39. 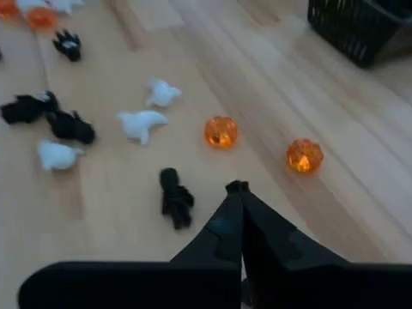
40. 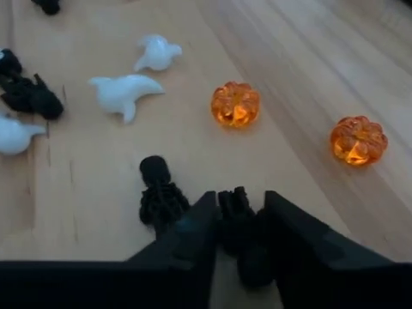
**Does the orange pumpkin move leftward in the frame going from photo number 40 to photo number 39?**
yes

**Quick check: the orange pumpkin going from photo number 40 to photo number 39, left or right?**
left

